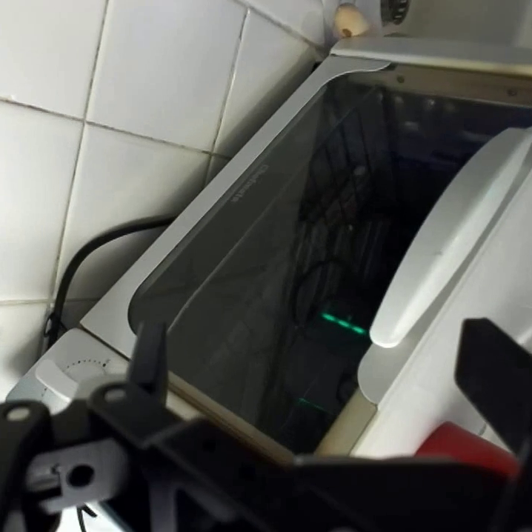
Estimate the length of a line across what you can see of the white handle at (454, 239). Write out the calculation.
Physical span ≈ 2.5 cm
Edge pixels: (425, 220), (471, 250)
Span in the image = √((471 − 425)² + (250 − 220)²) = 55 px
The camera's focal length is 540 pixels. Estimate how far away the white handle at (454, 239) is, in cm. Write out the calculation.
Depth = focal length × physical span / span in the image = 540 × 2.5 / 55 = 24.5 cm
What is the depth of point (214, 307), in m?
0.389
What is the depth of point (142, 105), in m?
0.337
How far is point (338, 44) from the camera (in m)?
0.405
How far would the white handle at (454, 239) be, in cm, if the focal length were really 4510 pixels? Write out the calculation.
Depth = focal length × physical span / span in the image = 4510 × 2.5 / 55 = 205.0 cm
